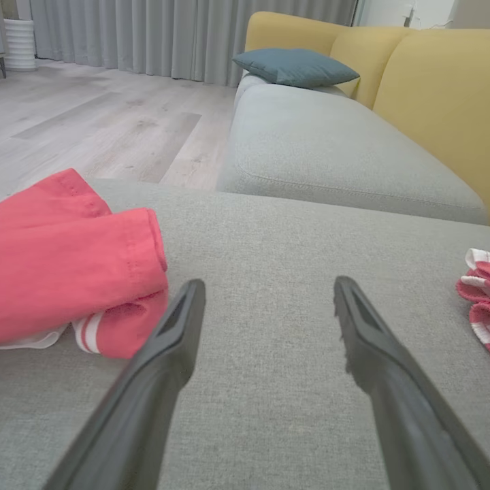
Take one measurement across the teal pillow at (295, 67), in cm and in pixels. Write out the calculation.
Actual span ≈ 64.5 cm
Endpoints: (232, 59), (359, 75)
Span in the image = √((359 − 232)² + (75 − 59)²) = 128 px
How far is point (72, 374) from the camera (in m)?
0.195
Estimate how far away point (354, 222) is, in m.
0.410
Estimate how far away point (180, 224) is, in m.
0.347
